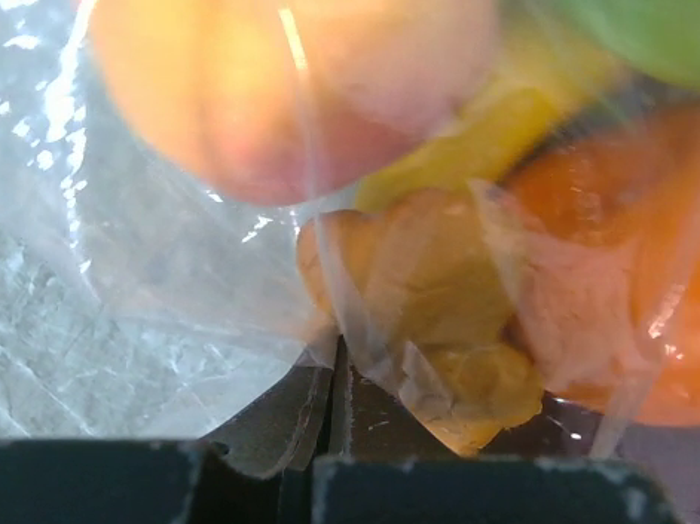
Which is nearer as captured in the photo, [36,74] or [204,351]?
[36,74]

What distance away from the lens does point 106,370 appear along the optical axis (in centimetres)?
25.6

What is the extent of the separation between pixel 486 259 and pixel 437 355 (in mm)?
27

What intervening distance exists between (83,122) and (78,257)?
0.057m

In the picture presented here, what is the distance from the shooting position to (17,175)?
206 mm

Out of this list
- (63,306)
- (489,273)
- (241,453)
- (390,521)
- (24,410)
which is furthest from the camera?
(24,410)

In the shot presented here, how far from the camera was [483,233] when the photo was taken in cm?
14.3

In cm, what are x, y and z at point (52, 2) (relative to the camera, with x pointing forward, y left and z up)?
(17.0, 8.5, 7.5)

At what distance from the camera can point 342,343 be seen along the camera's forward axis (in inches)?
5.18

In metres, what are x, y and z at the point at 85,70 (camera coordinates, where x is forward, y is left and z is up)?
(0.180, 0.081, 0.058)

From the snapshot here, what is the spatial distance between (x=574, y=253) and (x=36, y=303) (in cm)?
20.9

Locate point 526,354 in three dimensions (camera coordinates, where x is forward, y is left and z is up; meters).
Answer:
(0.152, -0.047, -0.024)

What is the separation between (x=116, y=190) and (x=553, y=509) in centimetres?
19.8

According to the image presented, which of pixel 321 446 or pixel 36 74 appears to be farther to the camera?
pixel 36 74

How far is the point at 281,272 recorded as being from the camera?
20.7cm

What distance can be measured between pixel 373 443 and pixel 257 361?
16.4 cm

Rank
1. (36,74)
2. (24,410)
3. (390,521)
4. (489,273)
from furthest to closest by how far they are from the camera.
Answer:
(24,410), (36,74), (489,273), (390,521)

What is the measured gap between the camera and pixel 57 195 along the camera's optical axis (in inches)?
8.18

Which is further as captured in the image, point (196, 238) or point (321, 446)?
point (196, 238)

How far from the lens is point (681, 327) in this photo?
0.139m

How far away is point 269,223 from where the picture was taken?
0.199 m

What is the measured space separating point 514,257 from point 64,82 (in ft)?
0.480

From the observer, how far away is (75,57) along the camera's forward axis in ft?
0.584
